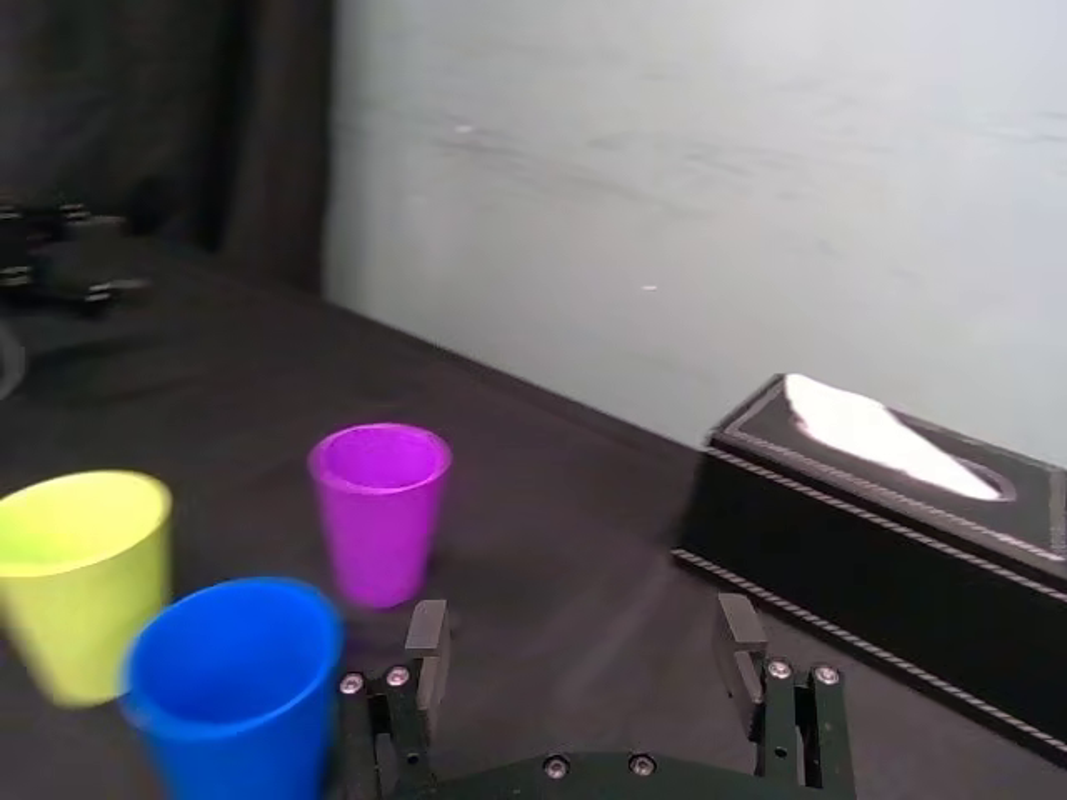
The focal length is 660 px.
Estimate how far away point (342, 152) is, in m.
1.040
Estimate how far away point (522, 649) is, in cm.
33.3
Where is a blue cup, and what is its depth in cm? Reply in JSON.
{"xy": [234, 684], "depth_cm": 24.9}
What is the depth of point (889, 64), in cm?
59.2
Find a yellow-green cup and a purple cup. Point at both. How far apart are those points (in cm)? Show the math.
Yellow-green cup: pixel (80, 577), depth ≈ 23.6 cm
Purple cup: pixel (380, 510), depth ≈ 30.5 cm
Difference in the image plane ≈ 9.4 cm
Depth difference = 30.5 − 23.6 = 6.9 cm
Distance = √(difference in the image plane² + depth difference²) = √(9.4² + 6.9²) = 11.7 cm
